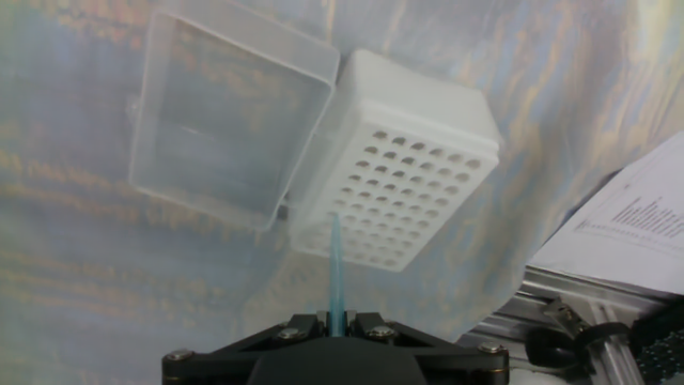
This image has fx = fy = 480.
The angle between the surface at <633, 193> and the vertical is 86°.
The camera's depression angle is 43°.
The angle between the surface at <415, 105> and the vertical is 2°.
